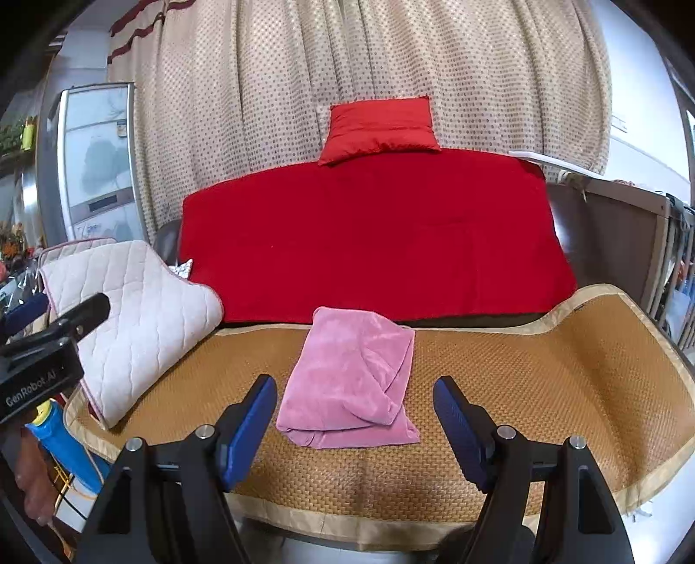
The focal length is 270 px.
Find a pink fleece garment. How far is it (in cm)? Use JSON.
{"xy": [352, 382], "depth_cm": 40.8}
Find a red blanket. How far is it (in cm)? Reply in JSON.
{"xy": [374, 239], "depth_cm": 76.9}
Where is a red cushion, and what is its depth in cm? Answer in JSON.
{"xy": [382, 126], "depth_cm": 80.9}
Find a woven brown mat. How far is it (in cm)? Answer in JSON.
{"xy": [543, 391], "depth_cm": 42.0}
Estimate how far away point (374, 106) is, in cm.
87.0
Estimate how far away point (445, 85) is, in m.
0.783
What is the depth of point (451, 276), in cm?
69.7
